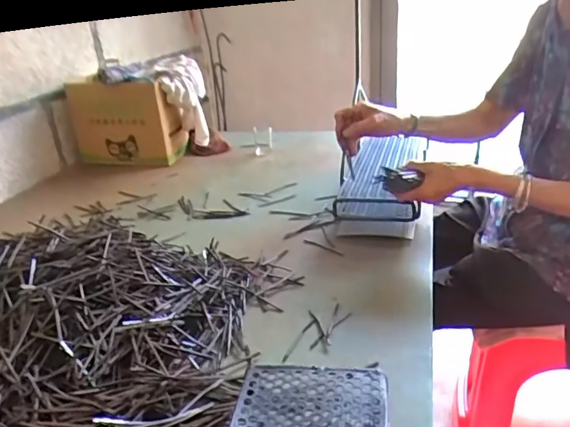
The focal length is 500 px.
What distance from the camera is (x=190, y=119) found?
60.77 inches

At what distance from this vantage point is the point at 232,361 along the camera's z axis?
2.215ft

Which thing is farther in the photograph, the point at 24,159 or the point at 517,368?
the point at 24,159

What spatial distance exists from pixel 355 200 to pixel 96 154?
0.955m

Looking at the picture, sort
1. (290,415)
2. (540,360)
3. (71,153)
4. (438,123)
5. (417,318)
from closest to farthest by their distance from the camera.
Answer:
(290,415), (417,318), (540,360), (438,123), (71,153)

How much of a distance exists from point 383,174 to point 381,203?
0.226ft

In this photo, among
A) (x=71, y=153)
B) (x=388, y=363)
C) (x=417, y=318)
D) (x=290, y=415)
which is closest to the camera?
(x=290, y=415)

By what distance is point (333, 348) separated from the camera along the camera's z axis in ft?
2.258

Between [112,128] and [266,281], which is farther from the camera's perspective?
[112,128]

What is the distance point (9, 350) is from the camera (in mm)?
649

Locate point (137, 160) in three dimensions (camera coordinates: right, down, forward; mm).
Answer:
(-447, -161, 1522)

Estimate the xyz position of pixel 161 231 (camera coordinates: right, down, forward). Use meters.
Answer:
(-0.276, 0.041, 1.130)

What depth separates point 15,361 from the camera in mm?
628

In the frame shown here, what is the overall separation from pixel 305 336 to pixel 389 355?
0.121m

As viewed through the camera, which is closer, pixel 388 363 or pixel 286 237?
pixel 388 363

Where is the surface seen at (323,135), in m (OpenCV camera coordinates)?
(0.124, -0.251, 1.612)

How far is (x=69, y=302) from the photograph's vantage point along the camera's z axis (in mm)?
694

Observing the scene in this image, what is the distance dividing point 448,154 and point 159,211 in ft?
2.265

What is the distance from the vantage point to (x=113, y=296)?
0.714 m

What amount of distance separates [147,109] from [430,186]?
3.006 ft

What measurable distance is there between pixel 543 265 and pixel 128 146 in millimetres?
1157

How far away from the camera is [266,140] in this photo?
5.261 ft

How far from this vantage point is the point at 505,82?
2.928 ft
